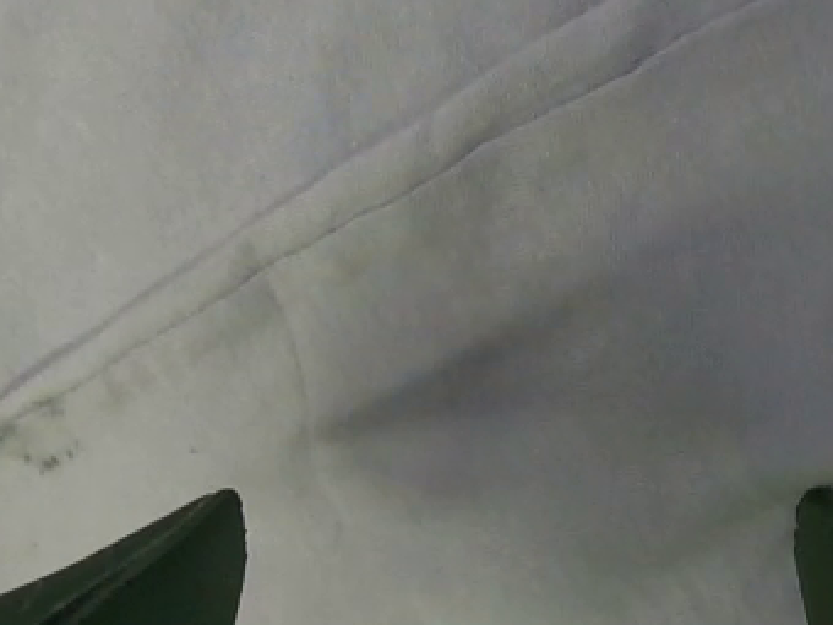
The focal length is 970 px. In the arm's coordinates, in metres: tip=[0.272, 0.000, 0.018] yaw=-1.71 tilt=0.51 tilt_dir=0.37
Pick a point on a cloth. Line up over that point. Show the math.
Cloth: pixel (505, 189)
Spot straight below the gripper: (541, 478)
Offset right in the image ~ -0.005 m
Offset up in the image ~ 0.048 m
Image right, in the arm's axes = (cos(yaw), sin(yaw)) = (cos(-1.71), sin(-1.71)) = (-0.139, -0.990)
Image up, in the arm's axes = (-sin(yaw), cos(yaw)) = (0.990, -0.139)
Move = offset right * image right + offset up * image up = -0.005 * (-0.139, -0.990) + 0.048 * (0.990, -0.139) = (0.048, -0.002) m
Goal = tip + move = (0.272, 0.000) + (0.048, -0.002) = (0.320, -0.002) m
Length of the move = sqrt(0.048**2 + (-0.002)**2) = 0.048 m
Lined up to begin with (within 0.02 m)? 0.048 >= 0.02, so no
